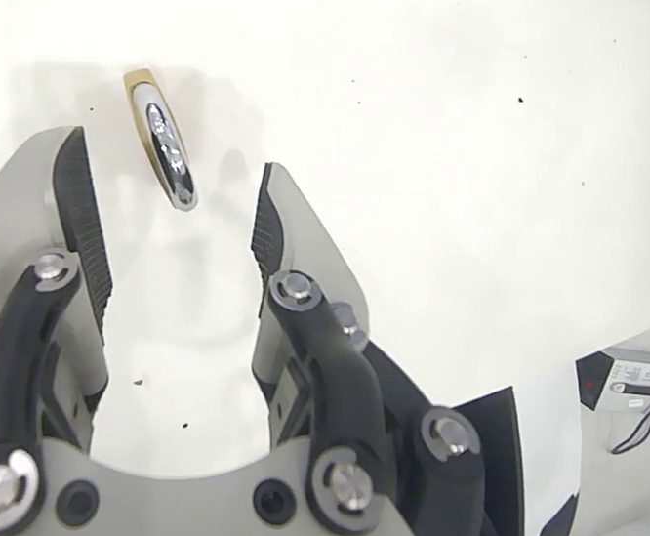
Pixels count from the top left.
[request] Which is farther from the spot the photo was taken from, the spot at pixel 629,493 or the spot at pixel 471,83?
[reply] Looks like the spot at pixel 629,493.
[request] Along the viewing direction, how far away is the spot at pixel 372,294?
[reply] 22.8 cm, roughly.
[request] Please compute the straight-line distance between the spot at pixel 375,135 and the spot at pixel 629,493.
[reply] Looks like 171.1 cm.
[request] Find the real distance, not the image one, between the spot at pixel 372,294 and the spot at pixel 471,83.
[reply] Looks like 9.9 cm.
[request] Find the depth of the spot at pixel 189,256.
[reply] Around 18.6 cm.
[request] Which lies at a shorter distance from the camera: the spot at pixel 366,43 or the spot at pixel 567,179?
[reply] the spot at pixel 366,43
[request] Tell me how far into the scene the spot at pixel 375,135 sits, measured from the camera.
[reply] I'd estimate 19.6 cm.
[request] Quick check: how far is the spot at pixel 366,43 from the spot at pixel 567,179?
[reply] ~12.2 cm
